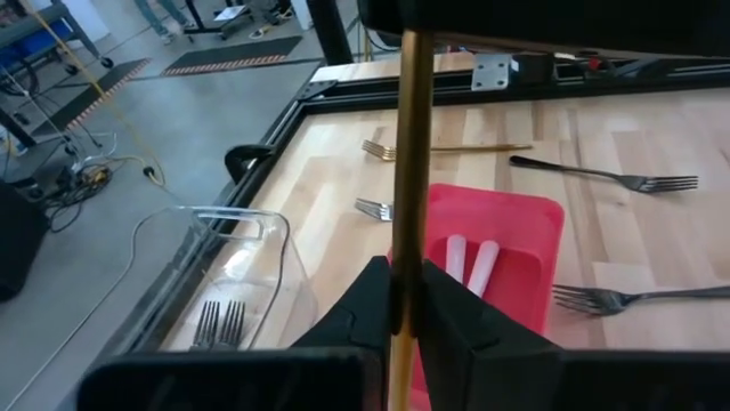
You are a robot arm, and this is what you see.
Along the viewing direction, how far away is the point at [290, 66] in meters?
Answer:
3.04 m from the camera.
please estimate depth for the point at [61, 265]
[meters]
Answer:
Roughly 1.90 m.
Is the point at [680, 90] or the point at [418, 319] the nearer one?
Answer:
The point at [418, 319] is closer to the camera.
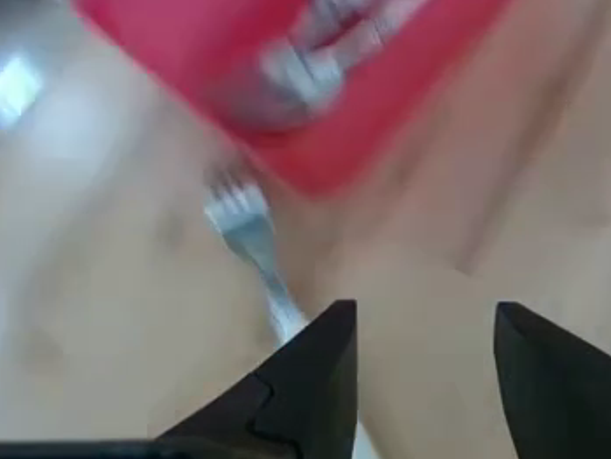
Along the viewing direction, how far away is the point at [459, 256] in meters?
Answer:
0.22 m from the camera.
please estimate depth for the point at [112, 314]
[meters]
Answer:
Roughly 0.26 m.
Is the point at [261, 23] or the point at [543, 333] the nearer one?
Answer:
The point at [543, 333] is closer to the camera.
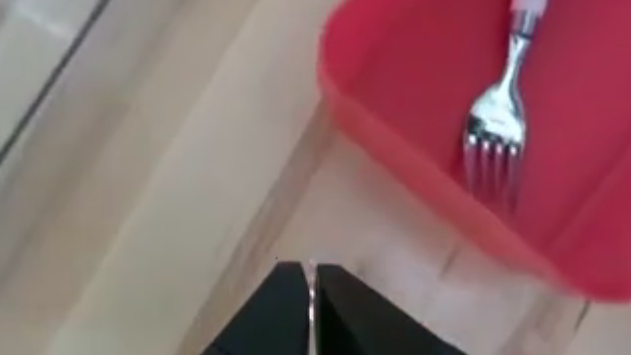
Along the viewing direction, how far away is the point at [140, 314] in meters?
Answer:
0.25 m from the camera.
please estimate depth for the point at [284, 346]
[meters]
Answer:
Roughly 0.07 m.
